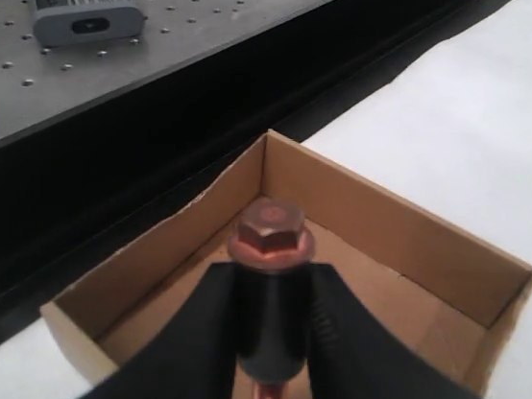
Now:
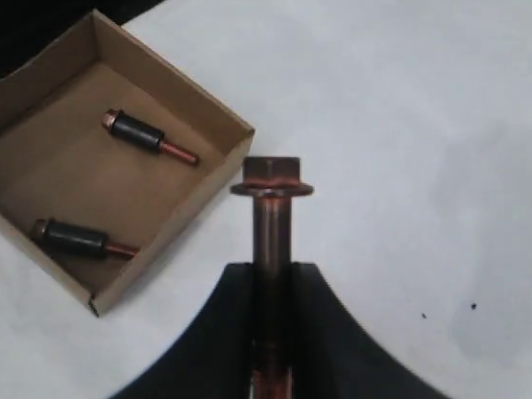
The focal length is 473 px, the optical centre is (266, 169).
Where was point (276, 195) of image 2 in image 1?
moved
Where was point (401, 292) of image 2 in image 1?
out of view
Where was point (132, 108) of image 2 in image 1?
[314, 252]
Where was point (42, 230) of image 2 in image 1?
out of view
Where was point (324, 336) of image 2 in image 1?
on the gripper
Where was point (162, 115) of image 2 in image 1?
[356, 259]
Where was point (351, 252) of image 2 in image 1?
out of view
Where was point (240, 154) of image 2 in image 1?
[510, 311]
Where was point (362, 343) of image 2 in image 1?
on the gripper
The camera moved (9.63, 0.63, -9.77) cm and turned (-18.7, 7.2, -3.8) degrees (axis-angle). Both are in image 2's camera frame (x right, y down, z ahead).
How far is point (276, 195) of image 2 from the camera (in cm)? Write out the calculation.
Match in image 1: it moved, so can't triangulate
Depth ≈ 10.5 cm
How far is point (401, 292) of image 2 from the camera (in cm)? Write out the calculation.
Match in image 1: out of view, so can't triangulate
Depth ≈ 34.4 cm
